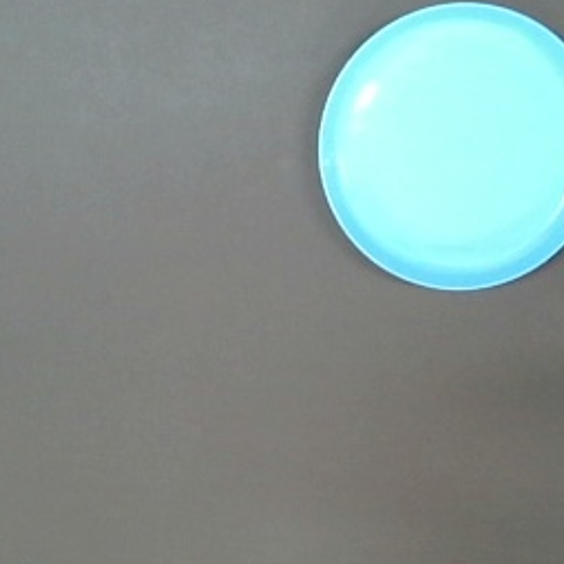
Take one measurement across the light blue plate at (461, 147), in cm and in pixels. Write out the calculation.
True span ≈ 18.5 cm
Opposite edges: (462, 3), (462, 288)
Span in pixels = 288 - 3 = 285 px
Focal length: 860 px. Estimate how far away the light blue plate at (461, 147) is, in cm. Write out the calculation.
Depth = focal length × true span / span in pixels = 860 × 18.5 / 285 = 55.8 cm
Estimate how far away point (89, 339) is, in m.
0.630
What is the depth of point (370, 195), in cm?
58.3
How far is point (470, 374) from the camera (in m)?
0.607
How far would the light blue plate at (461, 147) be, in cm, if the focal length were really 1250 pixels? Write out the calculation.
Depth = focal length × true span / span in pixels = 1250 × 18.5 / 285 = 81.1 cm
